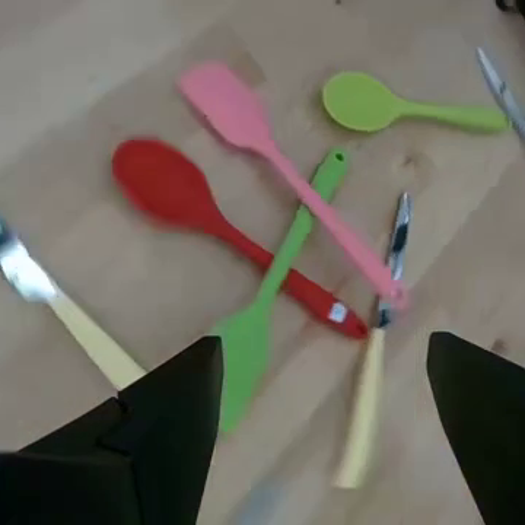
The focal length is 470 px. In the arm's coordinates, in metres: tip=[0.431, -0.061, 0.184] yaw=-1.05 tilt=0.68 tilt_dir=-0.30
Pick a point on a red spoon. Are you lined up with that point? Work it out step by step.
Red spoon: at (162, 181)
Going straight down, the gripper lands at: (134, 328)
Error right in the picture: about 0.011 m
Error up in the picture: about 0.082 m
Picture right, in the arm's axes = (cos(yaw), sin(yaw)) = (cos(-1.05), sin(-1.05)) = (0.498, -0.867)
Picture up, in the arm's axes = (-sin(yaw), cos(yaw)) = (0.867, 0.498)
Move = error right * picture right + error up * picture up = 0.011 * (0.498, -0.867) + 0.082 * (0.867, 0.498) = (0.077, 0.031) m
Goal = tip + move = (0.431, -0.061) + (0.077, 0.031) = (0.508, -0.030) m
Distance to move = sqrt(0.077^2 + 0.031^2) = 0.083 m
Lined up (within 0.02 m)? 0.083 >= 0.02, so no
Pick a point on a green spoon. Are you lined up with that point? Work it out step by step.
Green spoon: at (363, 104)
Going straight down, the gripper lands at: (134, 328)
Error right in the picture: about 0.154 m
Error up in the picture: about 0.156 m
Picture right, in the arm's axes = (cos(yaw), sin(yaw)) = (cos(-1.05), sin(-1.05)) = (0.498, -0.867)
Picture up, in the arm's axes = (-sin(yaw), cos(yaw)) = (0.867, 0.498)
Move = error right * picture right + error up * picture up = 0.154 * (0.498, -0.867) + 0.156 * (0.867, 0.498) = (0.212, -0.056) m
Goal = tip + move = (0.431, -0.061) + (0.212, -0.056) = (0.643, -0.117) m
Distance to move = sqrt(0.212^2 + (-0.056)^2) = 0.219 m
Lined up (within 0.02 m)? 0.219 >= 0.02, so no
